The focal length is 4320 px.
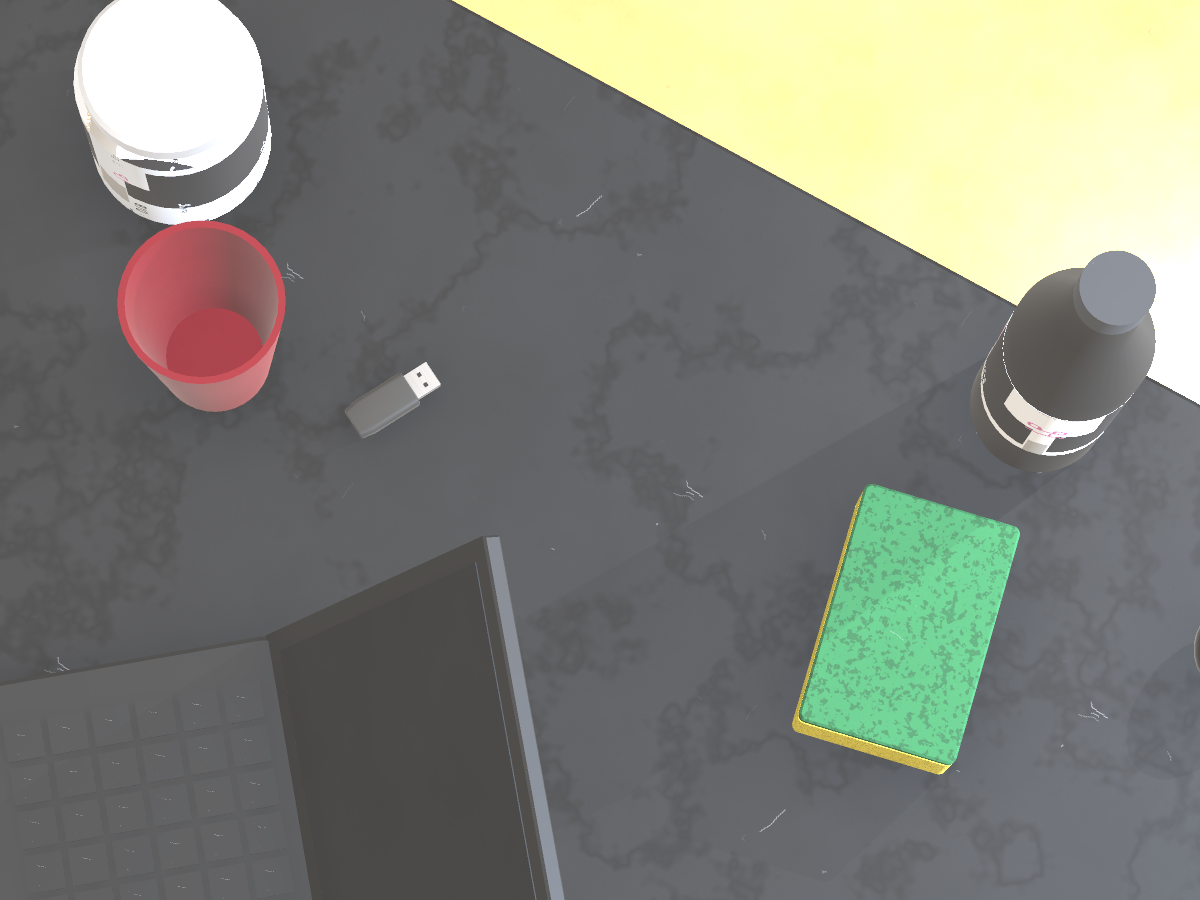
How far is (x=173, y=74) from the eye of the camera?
1.794m

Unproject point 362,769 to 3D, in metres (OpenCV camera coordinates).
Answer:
(-0.099, 0.133, 1.798)

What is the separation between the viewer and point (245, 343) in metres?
1.893

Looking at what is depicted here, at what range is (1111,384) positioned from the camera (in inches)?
68.86

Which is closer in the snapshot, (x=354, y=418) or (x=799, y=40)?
(x=354, y=418)

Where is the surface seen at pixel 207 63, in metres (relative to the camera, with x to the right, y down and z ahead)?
(-0.163, -0.161, 1.796)

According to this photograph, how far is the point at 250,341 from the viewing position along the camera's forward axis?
189.3 cm

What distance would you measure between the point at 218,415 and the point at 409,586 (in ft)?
0.568

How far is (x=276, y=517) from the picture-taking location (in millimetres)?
1883

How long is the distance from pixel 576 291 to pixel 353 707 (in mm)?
226

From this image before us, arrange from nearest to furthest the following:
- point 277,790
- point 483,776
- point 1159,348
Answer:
point 483,776
point 277,790
point 1159,348

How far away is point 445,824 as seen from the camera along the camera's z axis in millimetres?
1745

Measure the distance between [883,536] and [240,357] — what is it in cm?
29.3

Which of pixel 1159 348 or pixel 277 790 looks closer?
pixel 277 790

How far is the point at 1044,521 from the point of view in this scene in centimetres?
189.5

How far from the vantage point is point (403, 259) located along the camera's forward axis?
1.907 m

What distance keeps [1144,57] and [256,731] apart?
3.047 feet
